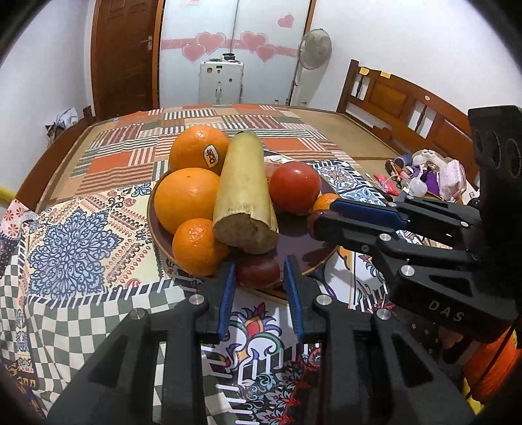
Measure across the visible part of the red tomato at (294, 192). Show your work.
Physical size ≈ 4.9 cm
Edge pixels: (292, 161), (296, 215)
Size in pixels = √((296 − 292)² + (215 − 161)²) = 54 px
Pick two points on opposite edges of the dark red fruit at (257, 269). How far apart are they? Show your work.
Physical size ≈ 2.2 cm
Edge pixels: (254, 255), (261, 289)
Size in pixels = √((261 − 254)² + (289 − 255)²) = 35 px
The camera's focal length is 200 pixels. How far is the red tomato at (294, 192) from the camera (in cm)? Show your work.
Depth = focal length × physical size / size in pixels = 200 × 4.9 / 54 = 18.1 cm
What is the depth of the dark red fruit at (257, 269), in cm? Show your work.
Depth = focal length × physical size / size in pixels = 200 × 2.2 / 35 = 12.6 cm
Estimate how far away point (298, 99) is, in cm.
195.5
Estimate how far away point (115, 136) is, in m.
0.705
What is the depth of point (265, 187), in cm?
12.8
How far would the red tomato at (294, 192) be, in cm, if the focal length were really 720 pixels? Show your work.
Depth = focal length × physical size / size in pixels = 720 × 4.9 / 54 = 65.3 cm
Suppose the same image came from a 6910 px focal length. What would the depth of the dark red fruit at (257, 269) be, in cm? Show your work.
Depth = focal length × physical size / size in pixels = 6910 × 2.2 / 35 = 434.3 cm
